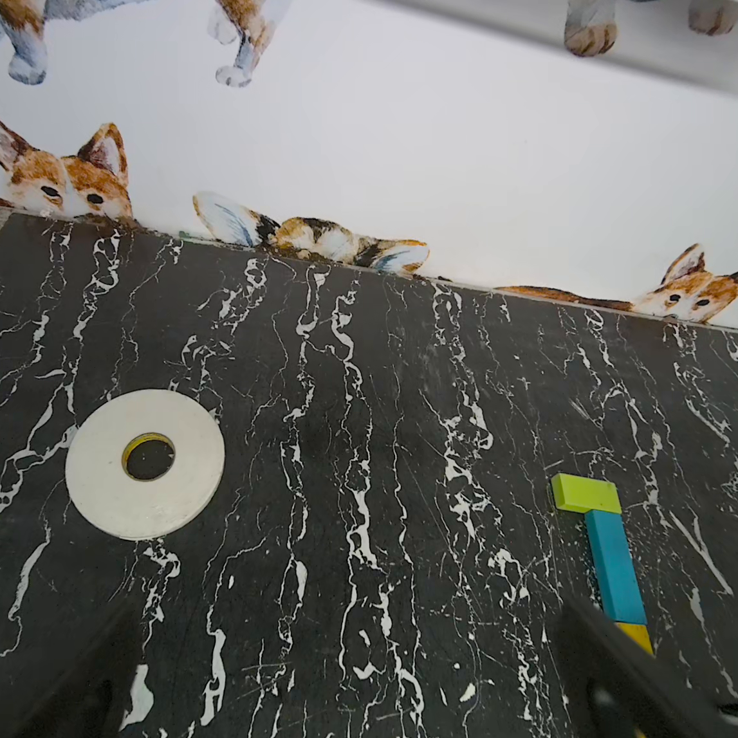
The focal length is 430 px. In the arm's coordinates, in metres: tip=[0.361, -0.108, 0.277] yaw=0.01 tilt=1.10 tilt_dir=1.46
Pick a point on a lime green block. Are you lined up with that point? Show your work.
Lime green block: at (587, 493)
Spot straight below the gripper: (265, 678)
Error right in the picture ≈ 0.289 m
Error up in the picture ≈ 0.139 m
Picture right, in the arm's axes = (cos(yaw), sin(yaw)) = (cos(0.01), sin(0.01)) = (1.000, 0.010)
Picture up, in the arm's axes = (-sin(yaw), cos(yaw)) = (-0.010, 1.000)
Move = error right · picture right + error up · picture up = 0.289 · (1.000, 0.010) + 0.139 · (-0.010, 1.000) = (0.288, 0.142) m
Goal = tip + move = (0.361, -0.108) + (0.288, 0.142) = (0.649, 0.034) m
Length of the move = √(0.288² + 0.142²) = 0.321 m
Lined up (within 0.02 m)? 0.321 ≥ 0.02, so no
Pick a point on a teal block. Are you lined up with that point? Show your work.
Teal block: at (614, 568)
Spot straight below the gripper: (265, 678)
Error right in the picture ≈ 0.294 m
Error up in the picture ≈ 0.076 m
Picture right, in the arm's axes = (cos(yaw), sin(yaw)) = (cos(0.01), sin(0.01)) = (1.000, 0.010)
Picture up, in the arm's axes = (-sin(yaw), cos(yaw)) = (-0.010, 1.000)
Move = error right · picture right + error up · picture up = 0.294 · (1.000, 0.010) + 0.076 · (-0.010, 1.000) = (0.293, 0.079) m
Goal = tip + move = (0.361, -0.108) + (0.293, 0.079) = (0.654, -0.029) m
Length of the move = √(0.293² + 0.079²) = 0.303 m
Lined up (within 0.02 m)? 0.303 ≥ 0.02, so no
